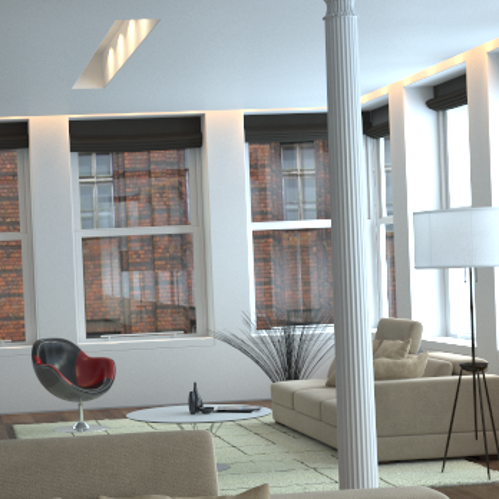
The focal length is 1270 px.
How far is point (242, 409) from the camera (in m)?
8.947
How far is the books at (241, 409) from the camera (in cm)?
897.4
